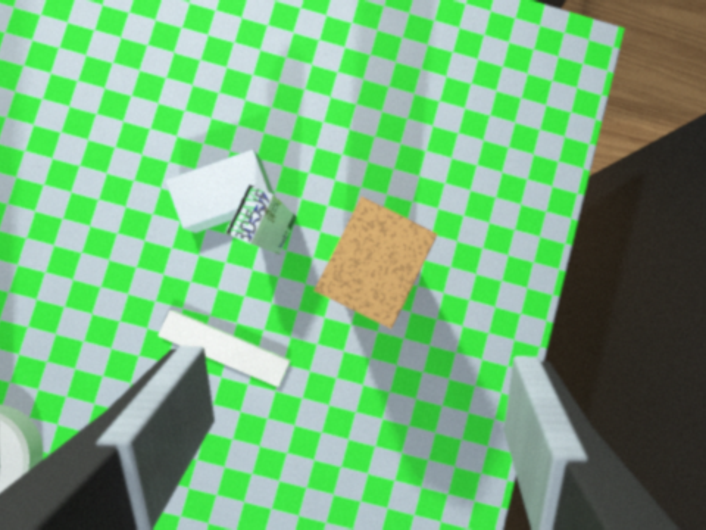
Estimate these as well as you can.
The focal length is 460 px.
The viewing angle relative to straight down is 4 deg.
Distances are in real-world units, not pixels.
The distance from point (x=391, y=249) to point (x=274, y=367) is 222 mm.
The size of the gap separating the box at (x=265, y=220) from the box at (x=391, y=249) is 65 mm.
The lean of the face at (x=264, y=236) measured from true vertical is 0 deg.
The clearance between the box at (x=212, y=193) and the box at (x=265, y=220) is 5 mm.
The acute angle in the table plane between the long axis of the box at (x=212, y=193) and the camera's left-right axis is 20 deg.
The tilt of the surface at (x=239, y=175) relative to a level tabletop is 0 deg.
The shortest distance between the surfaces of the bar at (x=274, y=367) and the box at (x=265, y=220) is 86 mm.
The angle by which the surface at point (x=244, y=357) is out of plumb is 90 deg.
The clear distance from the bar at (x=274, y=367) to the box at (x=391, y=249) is 79 mm.
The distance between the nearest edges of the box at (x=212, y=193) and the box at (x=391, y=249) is 89 mm.
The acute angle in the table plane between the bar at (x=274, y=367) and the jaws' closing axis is 22 deg.
